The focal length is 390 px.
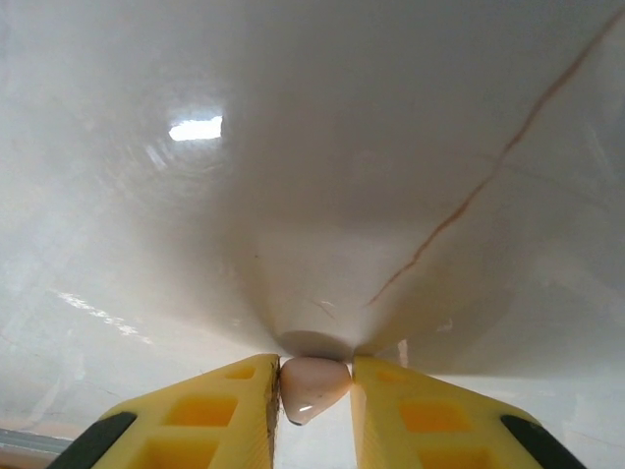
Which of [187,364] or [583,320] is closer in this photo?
[583,320]

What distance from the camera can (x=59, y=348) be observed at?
12.5 cm

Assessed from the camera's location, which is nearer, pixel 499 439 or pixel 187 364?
pixel 499 439

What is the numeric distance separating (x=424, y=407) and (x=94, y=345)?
9.8 centimetres

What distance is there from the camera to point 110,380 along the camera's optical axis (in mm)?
144

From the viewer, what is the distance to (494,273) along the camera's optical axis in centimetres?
5.9

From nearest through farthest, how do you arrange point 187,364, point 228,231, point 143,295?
point 228,231 < point 143,295 < point 187,364

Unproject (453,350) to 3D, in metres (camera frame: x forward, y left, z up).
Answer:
(0.080, -0.029, -0.024)

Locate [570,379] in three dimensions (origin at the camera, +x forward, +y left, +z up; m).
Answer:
(0.082, -0.055, -0.031)

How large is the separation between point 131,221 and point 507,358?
77 millimetres

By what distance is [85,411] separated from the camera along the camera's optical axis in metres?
0.199

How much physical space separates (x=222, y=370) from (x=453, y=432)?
45 millimetres

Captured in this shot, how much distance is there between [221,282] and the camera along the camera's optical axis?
75mm

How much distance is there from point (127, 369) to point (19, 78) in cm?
10.9

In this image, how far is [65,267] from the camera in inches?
3.20

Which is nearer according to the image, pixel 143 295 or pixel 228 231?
pixel 228 231

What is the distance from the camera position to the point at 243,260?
68mm

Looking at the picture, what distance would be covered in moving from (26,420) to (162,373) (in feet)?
0.686

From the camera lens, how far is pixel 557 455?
0.176ft

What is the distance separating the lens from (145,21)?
38 mm

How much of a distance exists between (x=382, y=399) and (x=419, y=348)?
18 mm

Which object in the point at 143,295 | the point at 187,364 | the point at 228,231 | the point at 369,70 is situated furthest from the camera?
the point at 187,364

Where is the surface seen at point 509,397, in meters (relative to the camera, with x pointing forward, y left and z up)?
(0.094, -0.048, -0.040)
